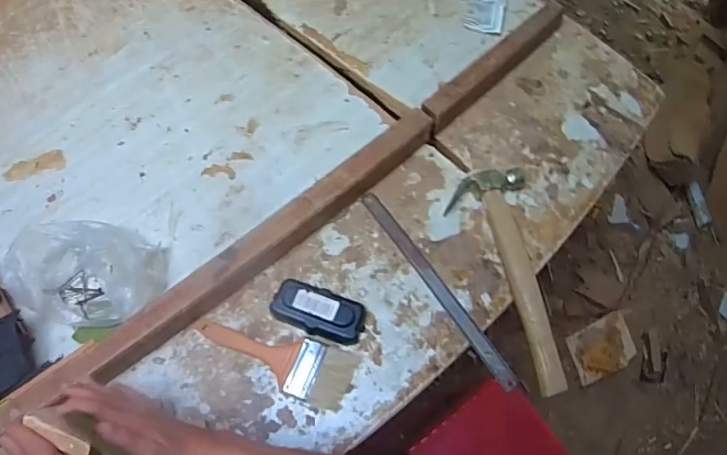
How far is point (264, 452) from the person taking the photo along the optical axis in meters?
0.423

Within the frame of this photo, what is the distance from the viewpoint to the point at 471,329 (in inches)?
23.70

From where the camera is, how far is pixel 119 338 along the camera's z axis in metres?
0.525

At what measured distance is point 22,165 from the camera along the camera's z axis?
0.676 metres

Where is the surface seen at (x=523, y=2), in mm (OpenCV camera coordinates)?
(337, -423, 894)

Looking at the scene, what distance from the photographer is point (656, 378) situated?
4.754 feet

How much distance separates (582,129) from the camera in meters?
0.757

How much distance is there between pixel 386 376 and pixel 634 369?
1267 mm

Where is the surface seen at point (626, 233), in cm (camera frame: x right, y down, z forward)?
(95.2, 3.6, 163.1)

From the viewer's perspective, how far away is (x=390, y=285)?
2.046 ft

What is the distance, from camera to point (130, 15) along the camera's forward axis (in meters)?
0.847

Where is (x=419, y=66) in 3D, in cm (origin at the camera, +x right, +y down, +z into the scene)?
(9.9, -25.9, 79.9)

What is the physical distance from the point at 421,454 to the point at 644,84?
775 millimetres

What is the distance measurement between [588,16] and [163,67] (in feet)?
7.408

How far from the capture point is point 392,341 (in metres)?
0.593
